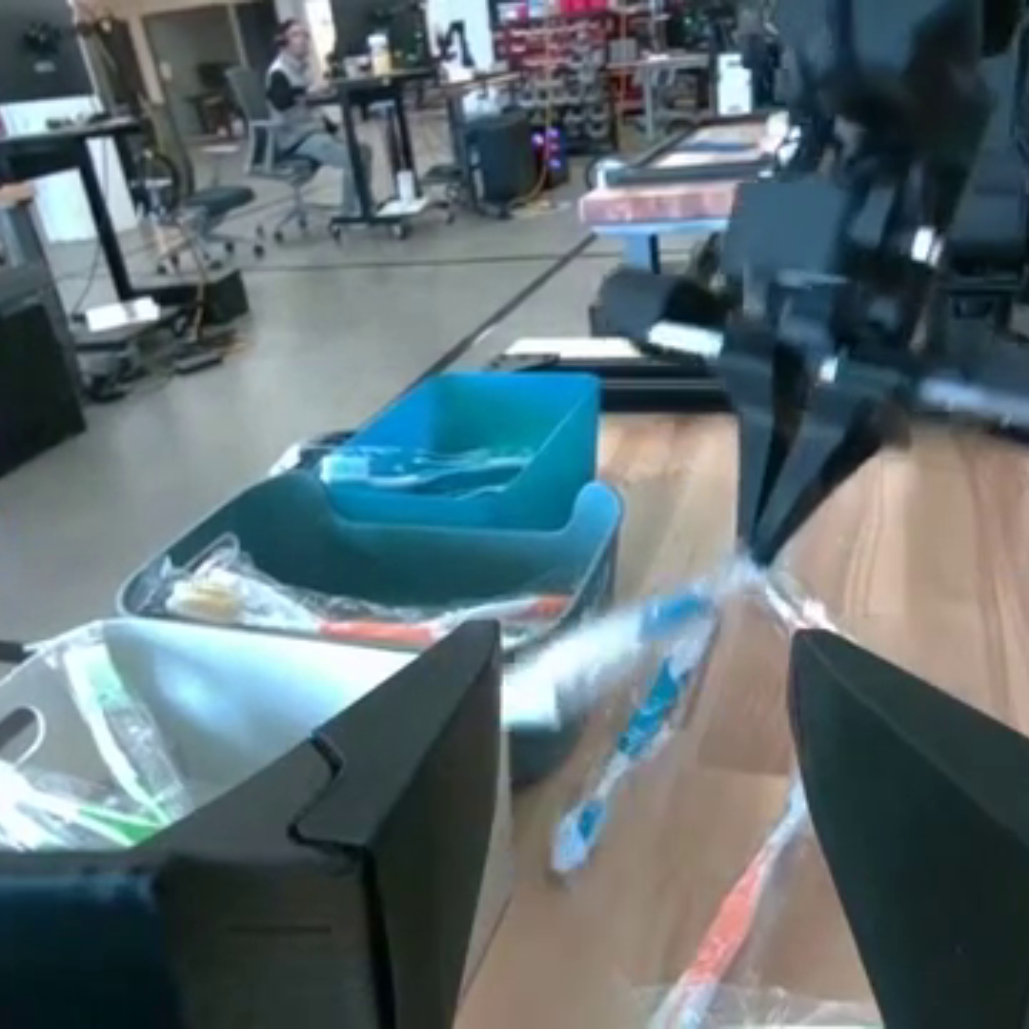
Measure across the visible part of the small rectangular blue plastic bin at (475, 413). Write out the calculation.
True span ≈ 15.2 cm
Opposite edges: (341, 450), (595, 450)
Span in the image = 595 − 341 = 254 px
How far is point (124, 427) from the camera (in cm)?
337.5
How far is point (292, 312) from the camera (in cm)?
458.7
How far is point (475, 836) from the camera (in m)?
0.088
